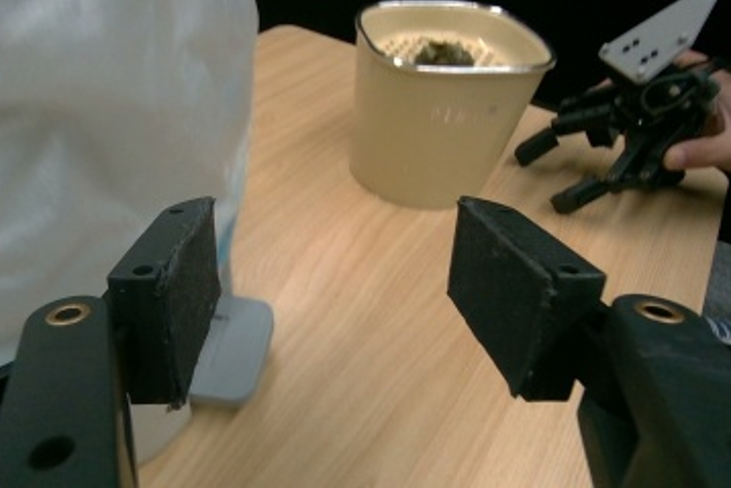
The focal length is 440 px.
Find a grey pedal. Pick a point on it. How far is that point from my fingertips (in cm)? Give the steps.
Where the fingertips would meet: at (345, 251), depth ≈ 11.2 cm
Grey pedal: at (231, 352), depth ≈ 25.7 cm
Forward = object depth - fingertip depth = 25.7 - 11.2 = 14.5 cm
Right of the fingertips ≈ -5.3 cm
Down from the fingertips ≈ 6.1 cm
Straight-line distance = √(forward² + right² + down²) = √(14.5² + (-5.3)² + 6.1²) = 16.6 cm
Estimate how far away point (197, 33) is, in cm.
12.7
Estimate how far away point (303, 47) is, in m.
0.65
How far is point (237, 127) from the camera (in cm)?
17.0
